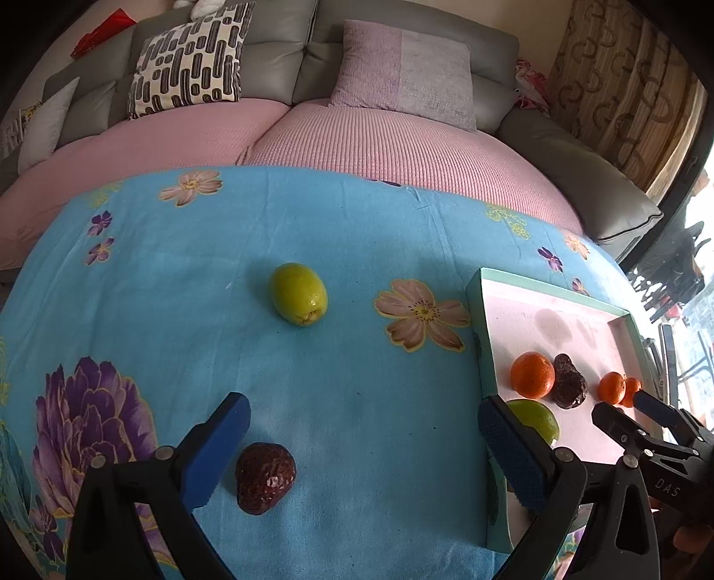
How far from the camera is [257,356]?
17.6 centimetres

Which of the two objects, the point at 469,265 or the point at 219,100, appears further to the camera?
the point at 219,100

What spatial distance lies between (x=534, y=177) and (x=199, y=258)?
0.67 metres

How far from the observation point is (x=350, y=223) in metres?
0.27

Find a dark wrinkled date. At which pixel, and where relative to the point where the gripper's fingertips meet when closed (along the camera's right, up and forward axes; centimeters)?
[265, 477], offset (-4.7, -4.4, -2.0)

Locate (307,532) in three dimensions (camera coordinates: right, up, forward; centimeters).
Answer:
(-3.2, -12.6, 11.9)

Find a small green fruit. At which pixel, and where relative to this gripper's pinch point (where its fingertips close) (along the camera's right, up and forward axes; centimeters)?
(298, 292), offset (-4.2, 5.0, 5.0)

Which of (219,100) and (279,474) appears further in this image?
(219,100)

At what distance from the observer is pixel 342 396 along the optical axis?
17.2 centimetres

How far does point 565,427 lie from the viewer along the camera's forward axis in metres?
0.18

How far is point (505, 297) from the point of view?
0.25 metres

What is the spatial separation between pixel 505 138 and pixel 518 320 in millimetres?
818

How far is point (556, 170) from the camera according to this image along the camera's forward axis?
1.740 ft

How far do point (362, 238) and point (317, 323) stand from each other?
0.346 ft

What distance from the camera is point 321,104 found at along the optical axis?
565mm

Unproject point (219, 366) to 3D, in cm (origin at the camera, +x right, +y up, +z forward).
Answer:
(-9.6, -3.5, 16.6)

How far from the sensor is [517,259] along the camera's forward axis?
0.29 meters

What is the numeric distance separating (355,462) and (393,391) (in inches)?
2.14

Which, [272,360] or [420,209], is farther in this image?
[420,209]
